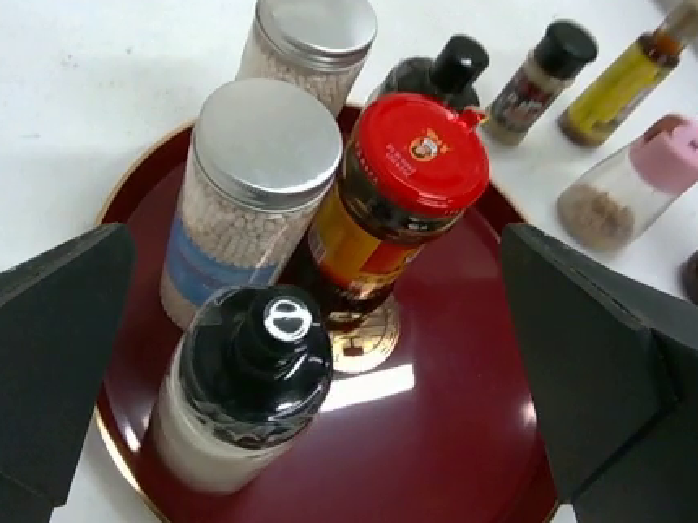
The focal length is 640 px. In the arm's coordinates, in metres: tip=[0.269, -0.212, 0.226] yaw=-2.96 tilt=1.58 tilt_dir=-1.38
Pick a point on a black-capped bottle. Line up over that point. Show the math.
Black-capped bottle: pixel (245, 382)
Going straight down, the gripper lands at: (223, 389)
Offset right in the image: about 0.006 m
Offset up in the image: about 0.002 m
Image right, in the arm's axes = (cos(yaw), sin(yaw)) = (cos(-2.96), sin(-2.96)) = (-0.984, -0.181)
Image up, in the arm's axes = (-sin(yaw), cos(yaw)) = (0.181, -0.984)
Move = offset right * image right + offset up * image up = 0.006 * (-0.984, -0.181) + 0.002 * (0.181, -0.984) = (-0.006, -0.003) m
Goal = tip + move = (0.269, -0.212) + (-0.006, -0.003) = (0.263, -0.215) m
Length of the move = sqrt((-0.006)^2 + (-0.003)^2) = 0.007 m
Lined up to begin with (within 0.02 m)? 0.007 < 0.02, so yes
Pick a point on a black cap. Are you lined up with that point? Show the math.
Black cap: pixel (567, 49)
Going straight down, the gripper lands at: (223, 389)
Offset right in the image: about 0.214 m
Offset up in the image: about 0.270 m
Image right, in the arm's axes = (cos(yaw), sin(yaw)) = (cos(-2.96), sin(-2.96)) = (-0.984, -0.181)
Image up, in the arm's axes = (-sin(yaw), cos(yaw)) = (0.181, -0.984)
Move = offset right * image right + offset up * image up = 0.214 * (-0.984, -0.181) + 0.270 * (0.181, -0.984) = (-0.162, -0.304) m
Goal = tip + move = (0.269, -0.212) + (-0.162, -0.304) = (0.107, -0.516) m
Length of the move = sqrt((-0.162)^2 + (-0.304)^2) = 0.344 m
Lined up (within 0.02 m)? 0.344 >= 0.02, so no
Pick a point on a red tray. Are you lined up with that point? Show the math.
Red tray: pixel (434, 460)
Going straight down, the gripper lands at: (223, 389)
Offset right in the image: about 0.137 m
Offset up in the image: about 0.017 m, ignoring height (the point only appears below the landing spot because of the viewpoint)
Image right, in the arm's axes = (cos(yaw), sin(yaw)) = (cos(-2.96), sin(-2.96)) = (-0.984, -0.181)
Image up, in the arm's axes = (-sin(yaw), cos(yaw)) = (0.181, -0.984)
Move = offset right * image right + offset up * image up = 0.137 * (-0.984, -0.181) + 0.017 * (0.181, -0.984) = (-0.132, -0.042) m
Goal = tip + move = (0.269, -0.212) + (-0.132, -0.042) = (0.137, -0.254) m
Length of the move = sqrt((-0.132)^2 + (-0.042)^2) = 0.139 m
Lined up (within 0.02 m)? 0.139 >= 0.02, so no
